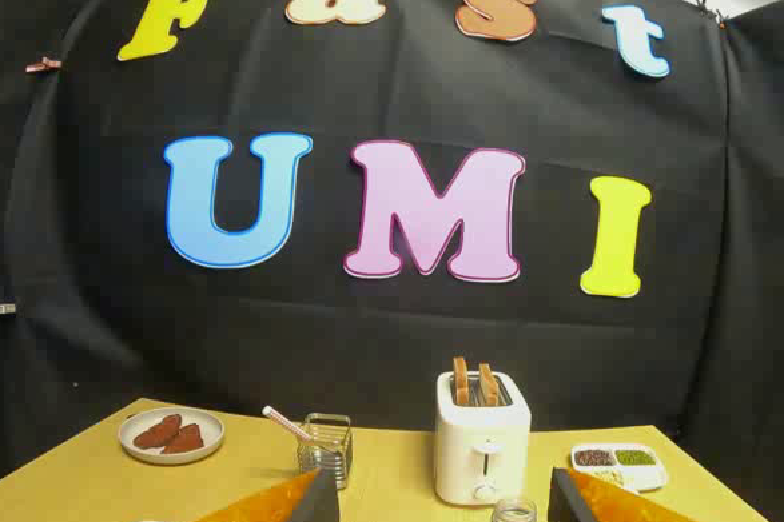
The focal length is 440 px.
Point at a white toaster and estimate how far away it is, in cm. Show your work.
Pixel: (480, 430)
Opposite edges: (434, 439), (528, 439)
Apparent size = 528 - 434 = 94 px
Physical size: about 12.4 cm
Depth = focal length * physical size / apparent size = 440 * 12.4 / 94 = 58.0 cm
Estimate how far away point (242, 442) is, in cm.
69.6
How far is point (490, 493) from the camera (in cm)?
55.0
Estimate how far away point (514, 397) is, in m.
0.608
